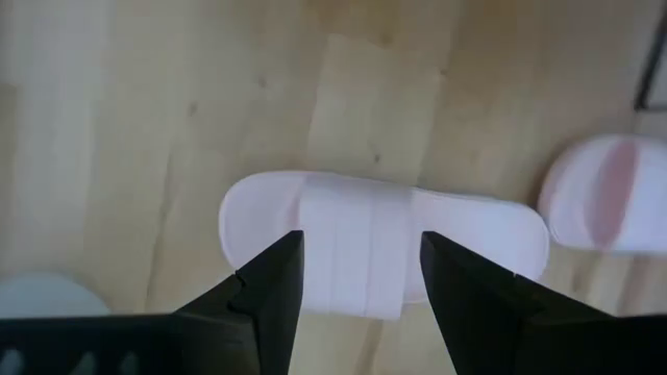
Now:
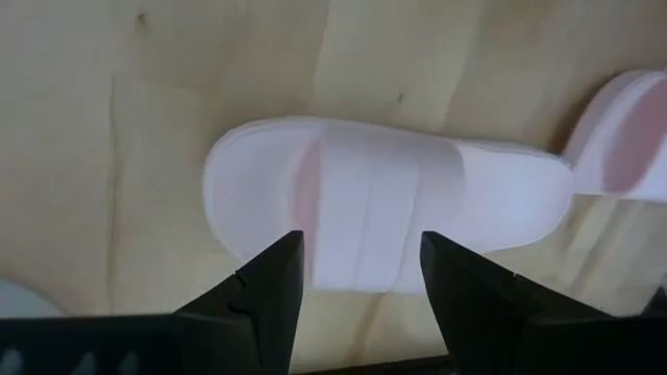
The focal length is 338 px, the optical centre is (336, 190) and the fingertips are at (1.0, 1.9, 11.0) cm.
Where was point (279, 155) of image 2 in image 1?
[276, 196]
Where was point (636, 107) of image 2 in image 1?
[602, 167]
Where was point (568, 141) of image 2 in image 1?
[539, 196]
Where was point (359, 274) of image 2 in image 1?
[340, 295]
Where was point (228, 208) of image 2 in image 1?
[236, 235]
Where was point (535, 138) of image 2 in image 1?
[509, 193]
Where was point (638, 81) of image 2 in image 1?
[595, 143]
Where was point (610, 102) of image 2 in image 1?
[569, 161]
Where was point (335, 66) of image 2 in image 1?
[322, 134]
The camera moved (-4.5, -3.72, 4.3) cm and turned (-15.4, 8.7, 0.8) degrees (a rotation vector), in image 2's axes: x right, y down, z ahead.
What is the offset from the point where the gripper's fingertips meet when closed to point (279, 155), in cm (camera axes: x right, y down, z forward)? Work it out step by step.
Same point in image 1: (276, 196)
Lens distortion: small
With the camera's turn undone = (276, 196) rotated by (15.4, -8.7, -0.8) degrees = (217, 103)
Shift in x = 217 - 279 = -62 px
Pixels from centre = 217 - 336 = -119 px
Depth = (focal length * move right - pixels from centre * move ahead) / shift = (338 * (-4.5) - (-119) * 4.3) / (-62) = (-1521 - (-511.7)) / (-62) = -1009.3 / (-62) = 16.3 cm
Right of the camera = (x - centre x) * depth / focal length = (279 - 336) * 16.3 / 338 = -2.7 cm
Down from the camera = (y - centre y) * depth / focal length = (155 - 190) * 16.3 / 338 = -1.7 cm
From the fingertips = (right, down, depth) - fingertips = (-2.7, -1.7, 16.3) - (1.0, 1.9, 11.0) = (-3.7, -3.6, 5.3) cm
Between the fingers? no
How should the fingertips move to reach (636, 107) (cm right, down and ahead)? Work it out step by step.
Same point in image 1: (602, 167)
Lens distortion: small
With the camera's turn undone = (602, 167) rotated by (15.4, -8.7, -0.8) degrees = (538, 76)
Shift in x = 538 - 636 = -98 px
Pixels from centre = 538 - 336 = 202 px
Depth = (focal length * move right - pixels from centre * move ahead) / shift = (338 * (-4.5) - 202 * 4.3) / (-98) = (-1521 - 868.6) / (-98) = -2389.6 / (-98) = 24.4 cm
Right of the camera: about 22.0 cm
Down from the camera: about -6.1 cm
From the fingertips = (right, down, depth) - fingertips = (22.0, -6.1, 24.4) - (1.0, 1.9, 11.0) = (21.0, -8.0, 13.4) cm
Between the fingers? no
